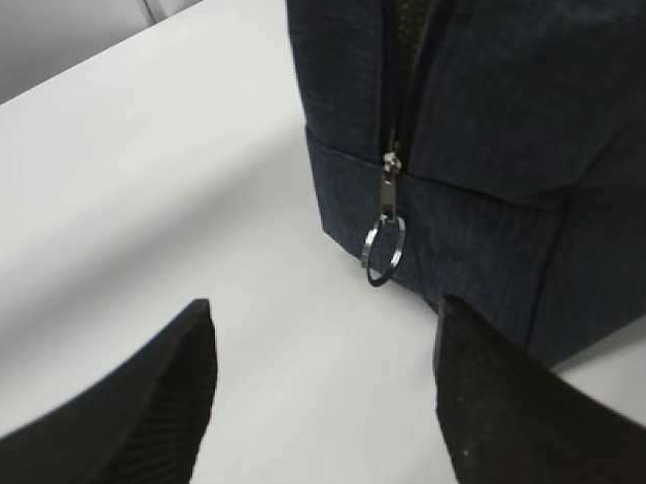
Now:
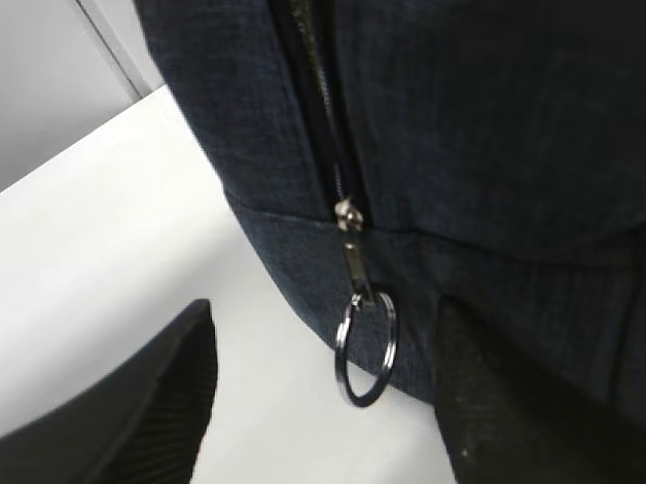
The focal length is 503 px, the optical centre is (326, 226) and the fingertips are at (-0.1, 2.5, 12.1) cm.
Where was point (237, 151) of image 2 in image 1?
[329, 106]
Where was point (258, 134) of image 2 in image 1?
[347, 98]
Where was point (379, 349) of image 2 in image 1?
[388, 256]
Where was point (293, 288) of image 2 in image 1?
[337, 205]
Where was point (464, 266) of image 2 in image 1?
[460, 205]
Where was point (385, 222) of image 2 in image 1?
[415, 171]
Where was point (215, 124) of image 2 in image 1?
[320, 87]
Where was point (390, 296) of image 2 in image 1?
[404, 221]
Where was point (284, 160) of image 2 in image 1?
[359, 118]
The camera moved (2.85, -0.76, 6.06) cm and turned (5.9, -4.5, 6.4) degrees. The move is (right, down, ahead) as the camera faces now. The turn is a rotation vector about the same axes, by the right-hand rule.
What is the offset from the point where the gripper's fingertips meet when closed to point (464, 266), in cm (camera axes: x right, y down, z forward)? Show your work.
Same point in image 1: (460, 205)
Lens distortion: small
Without the rotation = (460, 205) rotated by (-5.9, 4.5, -6.4) degrees = (503, 239)
Disparity in x = 503 - 464 = 39 px
Pixels from centre = 503 - 326 = 177 px
Depth = (focal length × move right - pixels from centre × move ahead) / disparity = (503 × 2.85 - 177 × 6.06) / 39 = (1433.55 - 1072.62) / 39 = 360.93 / 39 = 9.3 cm
Right of the camera = (x - centre x) × depth / focal length = (464 - 326) × 9.3 / 503 = 2.6 cm
Down from the camera = (y - centre y) × depth / focal length = (266 - 226) × 9.3 / 503 = 0.7 cm
From the fingertips = (right, down, depth) - fingertips = (2.6, 0.7, 9.3) - (-0.1, 2.5, 12.1) = (2.7, -1.8, -2.8) cm
Between the fingers? no
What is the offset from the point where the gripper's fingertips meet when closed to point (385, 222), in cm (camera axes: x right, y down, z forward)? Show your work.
Same point in image 1: (415, 171)
Lens distortion: small
Without the rotation = (415, 171) rotated by (-5.9, 4.5, -6.4) degrees = (452, 211)
Disparity in x = 452 - 385 = 67 px
Pixels from centre = 452 - 326 = 126 px
Depth = (focal length × move right - pixels from centre × move ahead) / disparity = (503 × 2.85 - 126 × 6.06) / 67 = (1433.55 - 763.56) / 67 = 669.99 / 67 = 10.0 cm
Right of the camera = (x - centre x) × depth / focal length = (385 - 326) × 10.0 / 503 = 1.2 cm
Down from the camera = (y - centre y) × depth / focal length = (222 - 226) × 10.0 / 503 = -0.1 cm
From the fingertips = (right, down, depth) - fingertips = (1.2, -0.1, 10.0) - (-0.1, 2.5, 12.1) = (1.3, -2.6, -2.1) cm
Between the fingers? no
